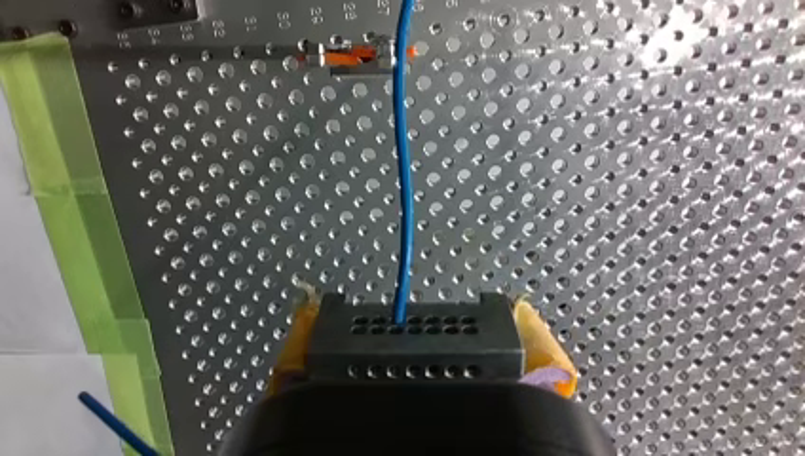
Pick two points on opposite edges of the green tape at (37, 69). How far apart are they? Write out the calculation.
Physical size ≈ 5.0 cm
Edges: (55, 257), (121, 238)
Size in pixels = √((121 - 55)² + (257 - 238)²) = 69 px
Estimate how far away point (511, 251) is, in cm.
38.3
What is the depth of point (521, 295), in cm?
39.3
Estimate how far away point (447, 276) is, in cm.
39.0
